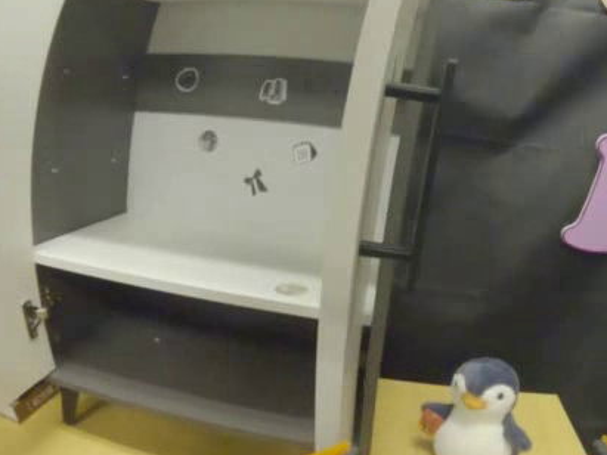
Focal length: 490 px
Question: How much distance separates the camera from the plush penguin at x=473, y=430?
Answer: It's about 65.6 cm away.

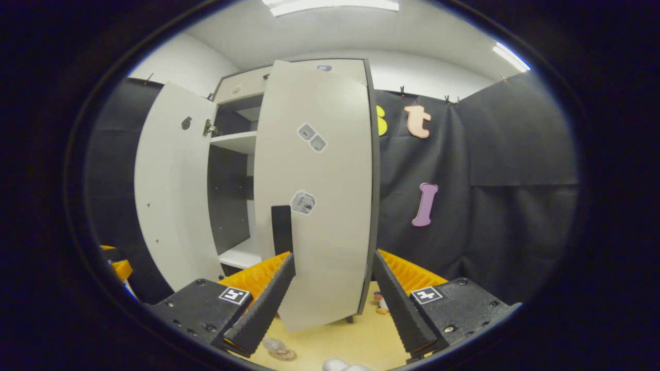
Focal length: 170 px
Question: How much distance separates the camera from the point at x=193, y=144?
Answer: It's about 31.0 cm away.

